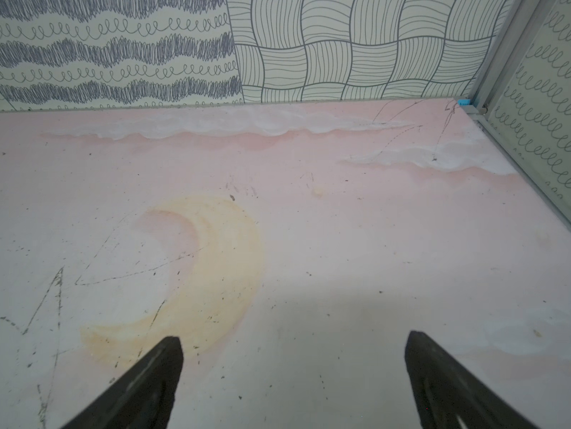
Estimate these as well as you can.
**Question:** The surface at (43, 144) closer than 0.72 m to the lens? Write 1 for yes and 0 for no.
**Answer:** 1

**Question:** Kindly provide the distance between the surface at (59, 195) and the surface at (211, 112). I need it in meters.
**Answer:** ~0.211 m

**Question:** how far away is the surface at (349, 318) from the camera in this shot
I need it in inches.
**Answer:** The camera is 6.9 in from the surface at (349, 318).

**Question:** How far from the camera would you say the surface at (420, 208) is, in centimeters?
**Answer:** About 23.3 cm.

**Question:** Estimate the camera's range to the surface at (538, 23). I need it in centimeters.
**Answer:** Depth: 30.1 cm.

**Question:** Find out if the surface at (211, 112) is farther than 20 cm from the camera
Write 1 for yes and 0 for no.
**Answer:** 1

